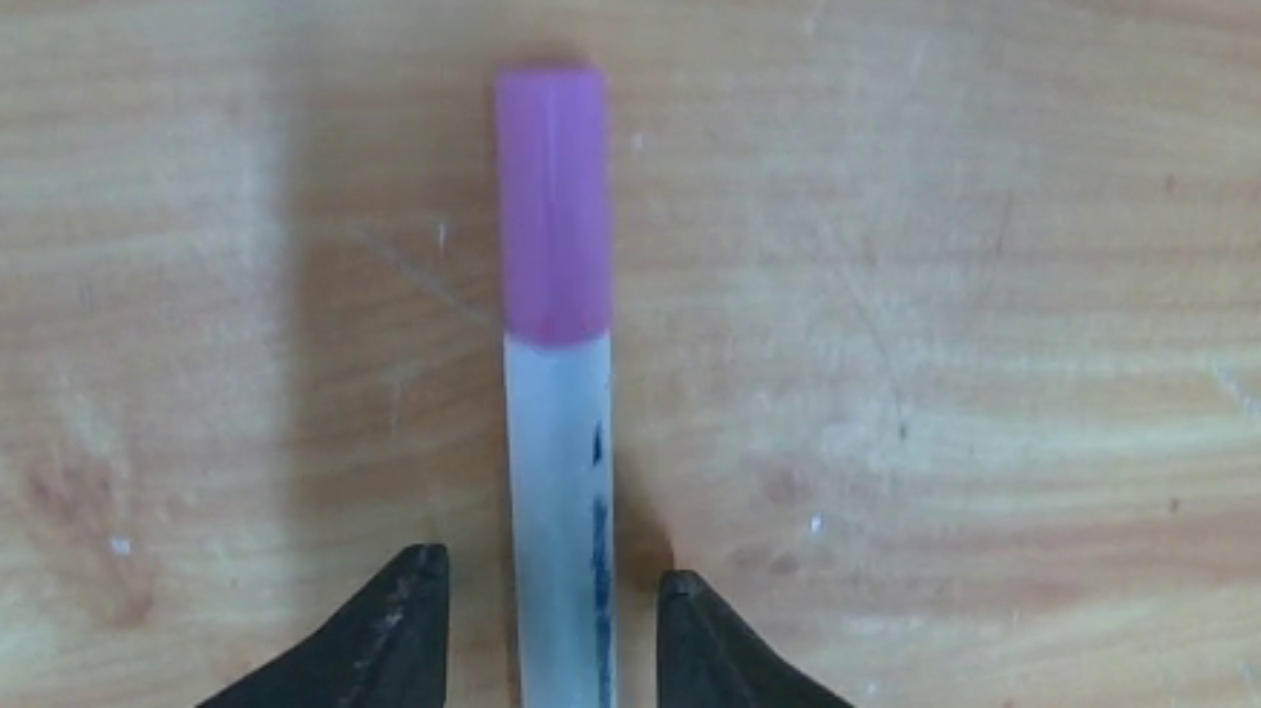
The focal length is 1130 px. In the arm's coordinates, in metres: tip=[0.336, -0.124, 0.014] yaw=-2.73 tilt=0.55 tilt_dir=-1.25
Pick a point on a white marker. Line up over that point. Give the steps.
White marker: at (551, 107)
Spot straight below the gripper: (547, 581)
Gap right in the image ≈ 0.000 m
Gap up in the image ≈ 0.060 m
Image right, in the arm's axes = (cos(yaw), sin(yaw)) = (cos(-2.73), sin(-2.73)) = (-0.916, -0.400)
Image up, in the arm's axes = (-sin(yaw), cos(yaw)) = (0.400, -0.916)
Move = gap right · image right + gap up · image up = 0.000 · (-0.916, -0.400) + 0.060 · (0.400, -0.916) = (0.024, -0.055) m
Target = tip + move = (0.336, -0.124) + (0.024, -0.055) = (0.360, -0.179) m
Length of the move = √(0.024² + (-0.055)²) = 0.060 m
Lined up before the move (within 0.02 m)? 0.060 ≥ 0.02, so no
